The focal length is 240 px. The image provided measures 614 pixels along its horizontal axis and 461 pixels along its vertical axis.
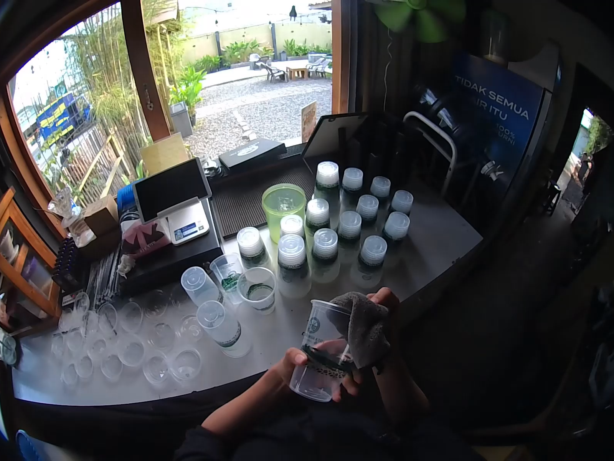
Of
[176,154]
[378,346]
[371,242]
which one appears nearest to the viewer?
[378,346]

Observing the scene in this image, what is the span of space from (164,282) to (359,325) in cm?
59.1

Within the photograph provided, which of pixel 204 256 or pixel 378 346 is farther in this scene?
pixel 204 256

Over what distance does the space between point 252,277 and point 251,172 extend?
0.496 meters

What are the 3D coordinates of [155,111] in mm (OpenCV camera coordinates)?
(-543, -425, 640)

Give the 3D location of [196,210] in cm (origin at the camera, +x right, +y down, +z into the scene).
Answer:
(-34.6, -6.3, 68.4)

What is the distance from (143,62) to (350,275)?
96.2 centimetres

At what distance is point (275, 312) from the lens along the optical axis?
57.4cm

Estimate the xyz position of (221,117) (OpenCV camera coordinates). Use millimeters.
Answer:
(-1796, -2358, 4327)

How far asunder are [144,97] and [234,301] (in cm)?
74.4

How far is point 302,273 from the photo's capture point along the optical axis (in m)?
0.546

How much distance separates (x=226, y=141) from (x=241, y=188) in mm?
3211

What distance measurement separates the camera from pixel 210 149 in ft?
11.523

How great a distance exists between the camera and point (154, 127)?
67.1cm

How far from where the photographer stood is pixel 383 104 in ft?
2.860

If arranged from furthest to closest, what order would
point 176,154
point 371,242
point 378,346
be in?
point 176,154 → point 371,242 → point 378,346

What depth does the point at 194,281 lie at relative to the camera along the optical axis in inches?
16.97

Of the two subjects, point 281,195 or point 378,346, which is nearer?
point 378,346

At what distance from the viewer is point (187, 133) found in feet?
12.919

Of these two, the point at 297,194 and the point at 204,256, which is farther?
the point at 297,194

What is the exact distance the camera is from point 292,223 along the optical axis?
58.9cm

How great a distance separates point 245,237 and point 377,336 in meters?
0.419

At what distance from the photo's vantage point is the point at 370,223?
2.278ft
